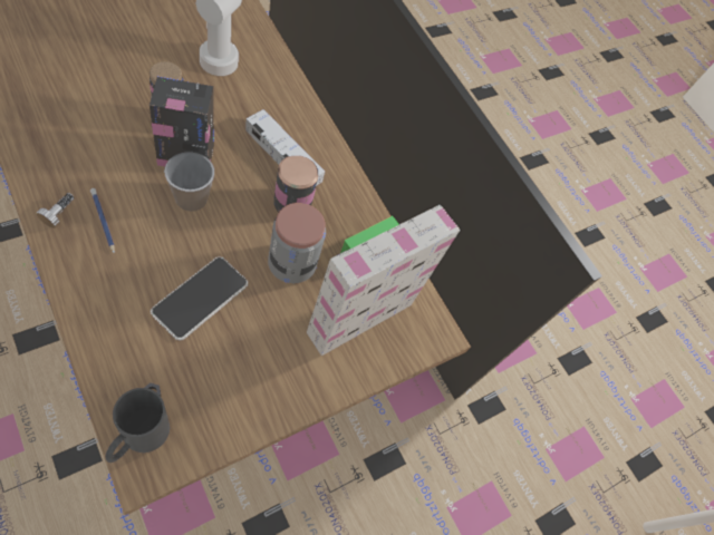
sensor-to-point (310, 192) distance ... 113.8 cm.
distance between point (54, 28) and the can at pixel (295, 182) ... 66.3 cm.
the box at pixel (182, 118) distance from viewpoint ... 108.0 cm.
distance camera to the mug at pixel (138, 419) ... 97.0 cm.
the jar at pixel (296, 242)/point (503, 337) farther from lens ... Point (503, 337).
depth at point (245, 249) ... 115.2 cm.
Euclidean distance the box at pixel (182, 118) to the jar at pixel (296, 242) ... 30.5 cm.
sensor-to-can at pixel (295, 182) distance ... 110.9 cm.
